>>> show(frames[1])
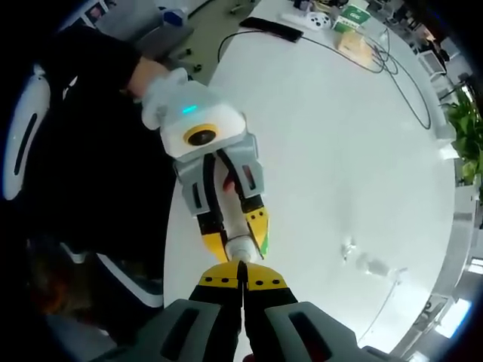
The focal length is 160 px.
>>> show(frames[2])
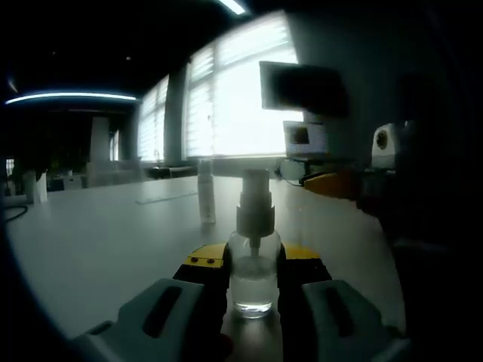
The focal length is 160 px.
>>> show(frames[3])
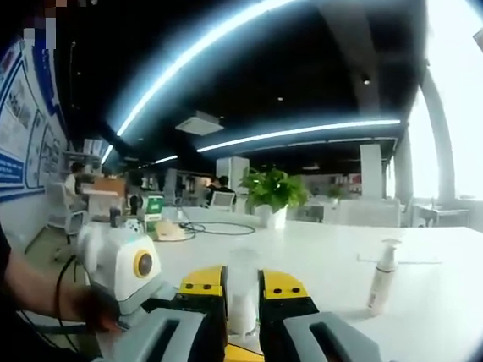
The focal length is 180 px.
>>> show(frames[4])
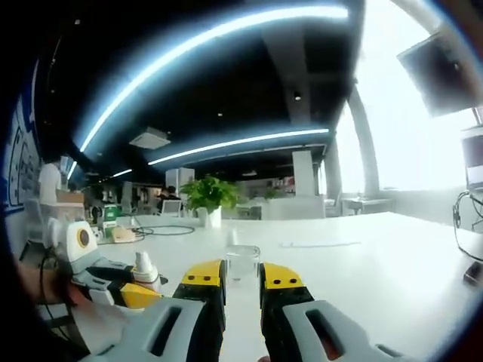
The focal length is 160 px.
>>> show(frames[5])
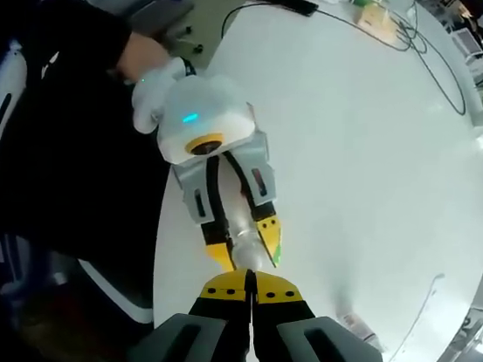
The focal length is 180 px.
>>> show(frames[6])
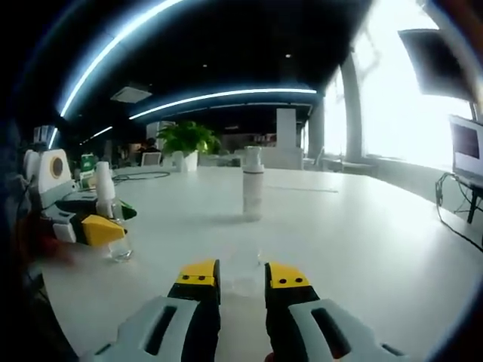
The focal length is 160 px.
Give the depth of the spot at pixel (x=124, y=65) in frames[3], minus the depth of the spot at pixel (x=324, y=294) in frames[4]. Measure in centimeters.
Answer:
170.8 centimeters
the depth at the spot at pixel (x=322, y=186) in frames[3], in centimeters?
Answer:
~477.4 centimeters
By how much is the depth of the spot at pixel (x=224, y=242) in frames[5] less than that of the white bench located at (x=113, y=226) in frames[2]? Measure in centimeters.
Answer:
7.0 centimeters
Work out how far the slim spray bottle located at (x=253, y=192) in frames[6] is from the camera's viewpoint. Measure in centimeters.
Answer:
~25.8 centimeters
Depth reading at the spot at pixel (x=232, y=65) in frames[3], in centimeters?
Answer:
~221.4 centimeters
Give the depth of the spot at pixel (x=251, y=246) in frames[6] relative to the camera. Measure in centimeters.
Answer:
~18.8 centimeters
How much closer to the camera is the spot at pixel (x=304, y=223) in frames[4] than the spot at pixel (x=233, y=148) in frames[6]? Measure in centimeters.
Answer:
406.4 centimeters
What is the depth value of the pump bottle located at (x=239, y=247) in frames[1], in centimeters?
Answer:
~14.1 centimeters
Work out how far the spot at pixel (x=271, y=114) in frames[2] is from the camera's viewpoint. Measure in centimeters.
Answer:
~140.7 centimeters
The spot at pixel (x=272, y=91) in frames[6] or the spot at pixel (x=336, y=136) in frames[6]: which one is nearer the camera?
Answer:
the spot at pixel (x=336, y=136) in frames[6]
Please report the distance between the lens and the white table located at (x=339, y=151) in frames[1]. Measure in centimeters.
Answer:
~25.0 centimeters
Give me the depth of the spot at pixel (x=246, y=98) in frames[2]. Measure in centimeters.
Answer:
~154.4 centimeters
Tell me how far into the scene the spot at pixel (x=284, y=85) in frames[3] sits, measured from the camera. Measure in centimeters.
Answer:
~256.0 centimeters
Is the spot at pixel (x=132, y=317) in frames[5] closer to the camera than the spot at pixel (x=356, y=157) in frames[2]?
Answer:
yes
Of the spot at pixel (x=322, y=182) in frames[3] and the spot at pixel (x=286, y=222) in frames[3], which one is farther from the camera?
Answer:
the spot at pixel (x=322, y=182) in frames[3]
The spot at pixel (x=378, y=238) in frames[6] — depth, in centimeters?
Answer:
~17.5 centimeters
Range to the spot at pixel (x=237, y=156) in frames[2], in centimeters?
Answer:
~166.8 centimeters
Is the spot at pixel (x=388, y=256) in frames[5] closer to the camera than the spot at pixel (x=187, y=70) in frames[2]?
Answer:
yes
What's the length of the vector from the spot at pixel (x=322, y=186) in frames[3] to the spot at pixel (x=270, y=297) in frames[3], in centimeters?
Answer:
~522.6 centimeters
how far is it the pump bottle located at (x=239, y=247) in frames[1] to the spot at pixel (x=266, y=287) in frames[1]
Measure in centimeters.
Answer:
~6.9 centimeters
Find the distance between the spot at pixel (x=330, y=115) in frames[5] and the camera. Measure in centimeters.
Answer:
~23.8 centimeters
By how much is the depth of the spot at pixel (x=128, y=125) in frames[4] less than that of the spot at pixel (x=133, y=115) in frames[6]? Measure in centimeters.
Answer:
122.7 centimeters
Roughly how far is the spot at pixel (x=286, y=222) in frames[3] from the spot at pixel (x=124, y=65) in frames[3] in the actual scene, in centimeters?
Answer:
~307.7 centimeters
